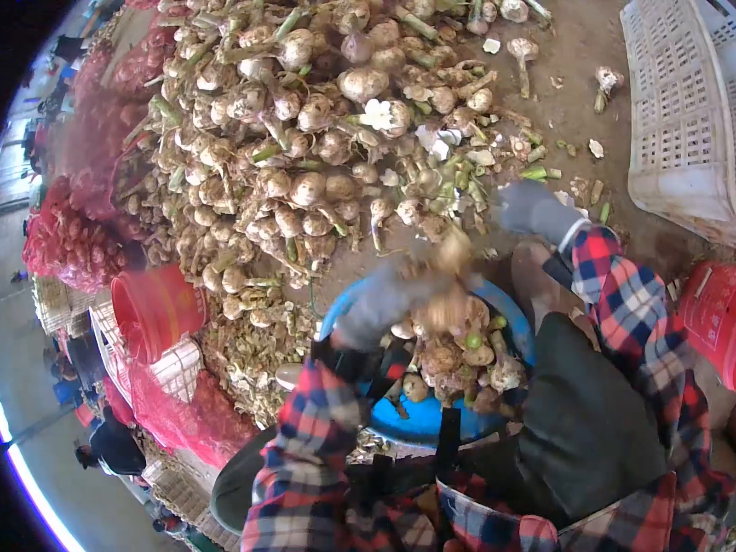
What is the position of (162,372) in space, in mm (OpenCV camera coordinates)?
(-652, 291, 671)

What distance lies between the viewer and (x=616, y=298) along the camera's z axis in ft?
0.67

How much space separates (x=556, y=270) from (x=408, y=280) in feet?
0.68

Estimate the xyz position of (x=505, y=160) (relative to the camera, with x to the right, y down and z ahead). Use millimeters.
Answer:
(236, -205, 424)

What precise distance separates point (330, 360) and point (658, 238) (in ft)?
2.15

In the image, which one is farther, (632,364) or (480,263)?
(480,263)

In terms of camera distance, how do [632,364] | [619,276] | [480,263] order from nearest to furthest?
1. [632,364]
2. [619,276]
3. [480,263]

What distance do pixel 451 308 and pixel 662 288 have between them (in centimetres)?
23.4

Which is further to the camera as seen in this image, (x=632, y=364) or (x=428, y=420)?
(x=428, y=420)

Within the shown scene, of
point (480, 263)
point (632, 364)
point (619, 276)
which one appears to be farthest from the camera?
point (480, 263)

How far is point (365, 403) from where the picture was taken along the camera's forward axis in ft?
0.98

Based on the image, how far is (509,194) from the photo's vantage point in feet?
1.06

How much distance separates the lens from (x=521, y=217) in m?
0.31

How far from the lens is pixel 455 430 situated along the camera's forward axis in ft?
1.26

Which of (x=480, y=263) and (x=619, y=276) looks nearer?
(x=619, y=276)

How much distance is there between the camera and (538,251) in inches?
16.38

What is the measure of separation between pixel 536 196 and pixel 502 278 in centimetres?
21.2

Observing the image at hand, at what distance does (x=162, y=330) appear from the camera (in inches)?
22.13

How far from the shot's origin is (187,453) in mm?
1328

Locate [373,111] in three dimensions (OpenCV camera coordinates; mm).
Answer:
(2, -236, 357)

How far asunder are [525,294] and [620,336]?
8.91 inches

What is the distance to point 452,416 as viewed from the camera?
39.7cm

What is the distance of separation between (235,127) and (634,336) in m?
0.61
